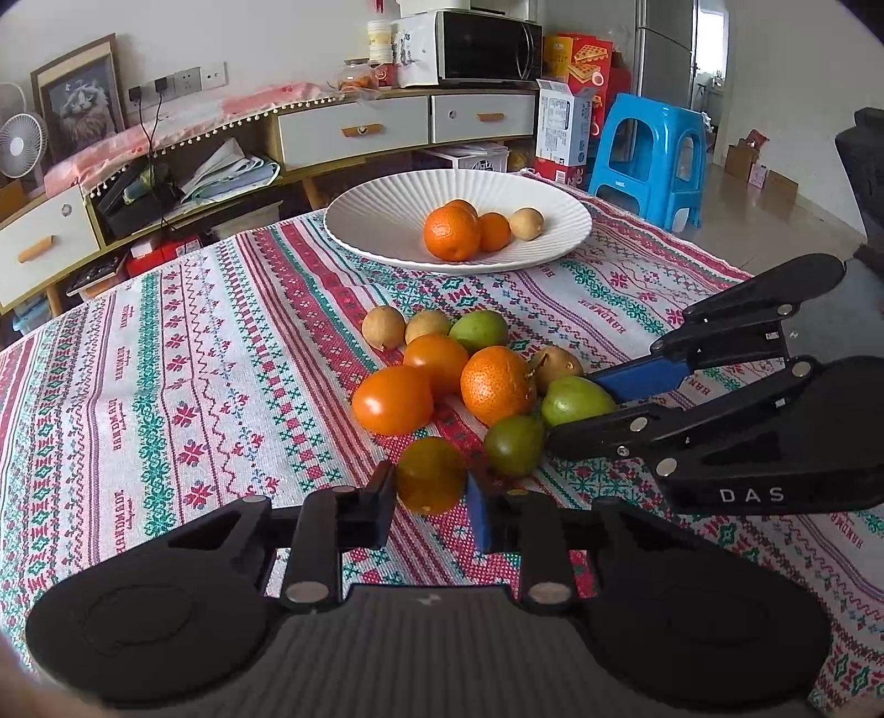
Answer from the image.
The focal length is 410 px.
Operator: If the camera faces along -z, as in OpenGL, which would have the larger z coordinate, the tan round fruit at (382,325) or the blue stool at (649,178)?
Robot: The tan round fruit
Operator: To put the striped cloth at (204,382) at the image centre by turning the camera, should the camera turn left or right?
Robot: Left
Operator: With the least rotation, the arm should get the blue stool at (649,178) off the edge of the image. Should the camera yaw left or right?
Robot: Left
